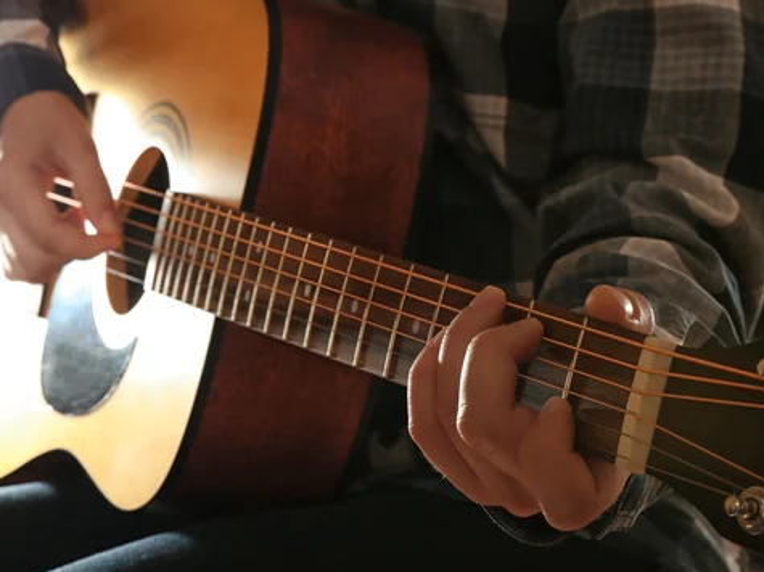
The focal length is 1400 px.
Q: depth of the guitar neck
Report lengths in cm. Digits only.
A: 77.8
